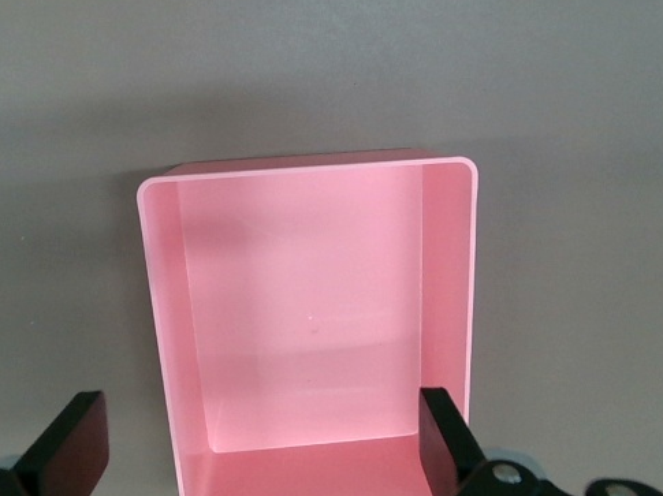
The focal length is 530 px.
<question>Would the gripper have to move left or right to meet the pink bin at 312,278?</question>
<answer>Right.</answer>
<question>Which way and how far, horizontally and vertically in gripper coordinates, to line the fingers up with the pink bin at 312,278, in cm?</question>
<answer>Right 2.7 centimeters; down 4.6 centimeters.</answer>
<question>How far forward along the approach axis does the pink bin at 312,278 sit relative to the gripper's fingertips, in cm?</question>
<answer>Approximately 32.6 centimeters.</answer>
